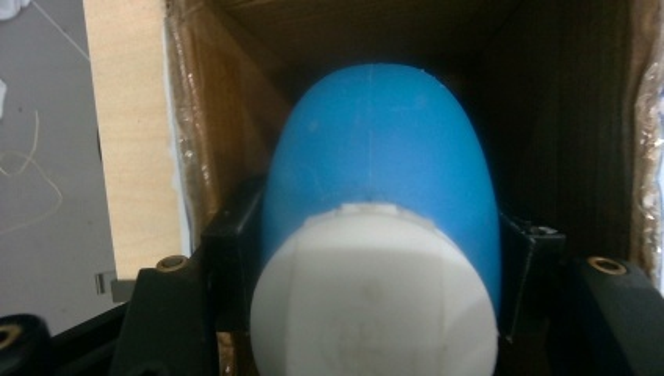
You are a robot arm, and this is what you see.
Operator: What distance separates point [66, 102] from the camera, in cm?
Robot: 103.0 centimetres.
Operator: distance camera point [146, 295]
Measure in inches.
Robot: 2.4 inches.
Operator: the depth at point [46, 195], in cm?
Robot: 106.6 centimetres.
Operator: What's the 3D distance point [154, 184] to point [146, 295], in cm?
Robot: 24.9 centimetres.
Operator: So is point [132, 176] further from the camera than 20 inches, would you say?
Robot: Nope.
